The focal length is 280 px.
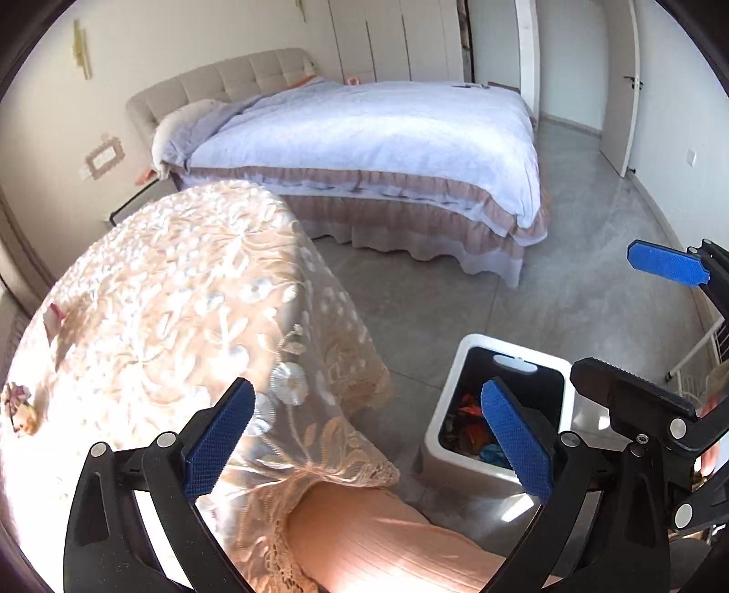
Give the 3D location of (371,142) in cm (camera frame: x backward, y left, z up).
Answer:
(-70.2, -1.7, 46.4)

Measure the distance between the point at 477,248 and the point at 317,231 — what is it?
2.087 ft

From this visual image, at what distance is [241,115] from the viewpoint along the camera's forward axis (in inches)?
50.03

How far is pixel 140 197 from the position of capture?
3.585 feet

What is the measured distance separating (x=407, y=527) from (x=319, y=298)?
21.3 cm

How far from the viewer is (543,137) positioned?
194.2 centimetres

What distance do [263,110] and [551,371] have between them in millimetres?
1830

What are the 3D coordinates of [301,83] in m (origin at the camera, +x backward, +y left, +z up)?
(-1.953, 0.592, 2.064)

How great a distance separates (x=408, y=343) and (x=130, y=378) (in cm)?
68.8

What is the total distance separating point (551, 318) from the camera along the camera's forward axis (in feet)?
2.416

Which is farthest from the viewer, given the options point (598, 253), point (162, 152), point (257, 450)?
point (162, 152)

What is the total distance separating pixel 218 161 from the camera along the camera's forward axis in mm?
1049

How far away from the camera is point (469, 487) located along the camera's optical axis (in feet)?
1.378

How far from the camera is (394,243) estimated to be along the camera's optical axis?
95.5cm

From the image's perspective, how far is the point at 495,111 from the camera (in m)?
0.709

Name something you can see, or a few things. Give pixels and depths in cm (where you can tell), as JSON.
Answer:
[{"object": "grey floor", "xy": [546, 300], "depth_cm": 78.1}, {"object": "pink scrap", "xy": [53, 315]}]

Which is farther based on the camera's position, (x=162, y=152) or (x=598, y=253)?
(x=162, y=152)

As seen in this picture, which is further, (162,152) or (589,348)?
(162,152)
